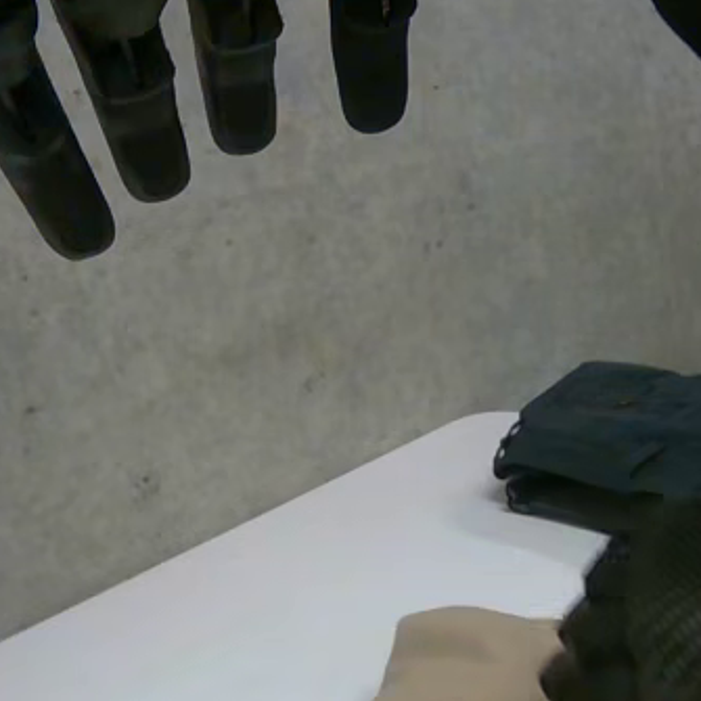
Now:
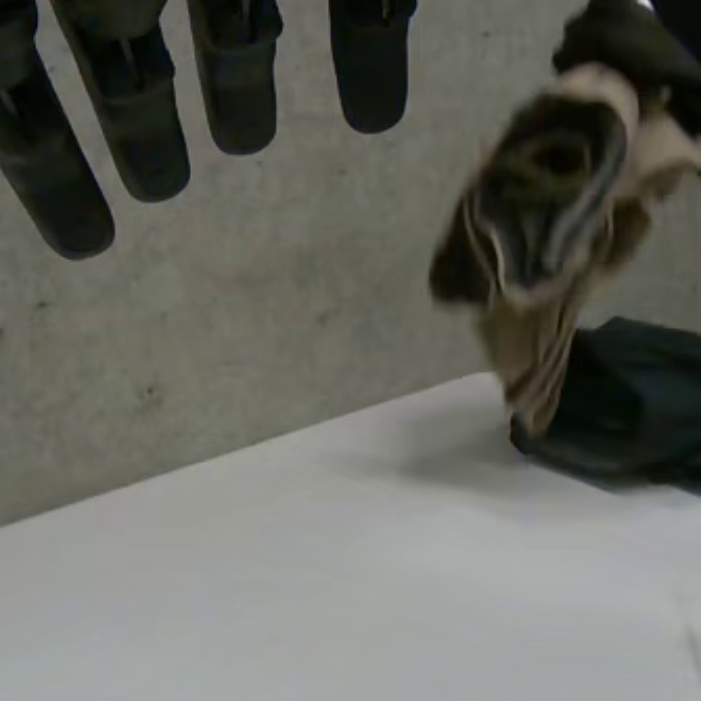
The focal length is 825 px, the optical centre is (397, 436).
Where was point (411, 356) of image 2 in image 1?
[398, 409]
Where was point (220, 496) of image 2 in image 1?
[228, 579]
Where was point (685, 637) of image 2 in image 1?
out of view
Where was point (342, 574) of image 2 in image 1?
[359, 654]
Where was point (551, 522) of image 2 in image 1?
[559, 574]
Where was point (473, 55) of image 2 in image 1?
[426, 109]
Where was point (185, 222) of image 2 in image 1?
[163, 310]
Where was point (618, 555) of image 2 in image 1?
hidden
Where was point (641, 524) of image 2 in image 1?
hidden
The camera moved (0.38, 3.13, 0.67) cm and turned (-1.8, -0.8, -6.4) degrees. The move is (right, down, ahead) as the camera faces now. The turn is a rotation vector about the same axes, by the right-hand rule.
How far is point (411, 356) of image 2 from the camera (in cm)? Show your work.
Same point in image 1: (398, 409)
Lens distortion: small
Corrected for the turn = (398, 409) rotated by (1.8, 0.8, 6.4) degrees = (414, 384)
Shift in y = 384 - 356 = 28 px
Pixels from centre = 384 - 436 = -52 px
Depth = (focal length * move down - pixels from centre * move ahead) / shift = (825 * 3.13 - (-52) * 0.67) / 28 = (2582.25 - (-34.84)) / 28 = 2617.09 / 28 = 93.5 cm
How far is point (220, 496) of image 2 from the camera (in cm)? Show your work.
Same point in image 1: (228, 579)
Lens distortion: small
Corrected for the turn = (228, 579) rotated by (1.8, 0.8, 6.4) degrees = (227, 533)
Shift in y = 533 - 496 = 37 px
Pixels from centre = 533 - 436 = 97 px
Depth = (focal length * move down - pixels from centre * move ahead) / shift = (825 * 3.13 - 97 * 0.67) / 37 = (2582.25 - 64.99) / 37 = 2517.26 / 37 = 68.0 cm
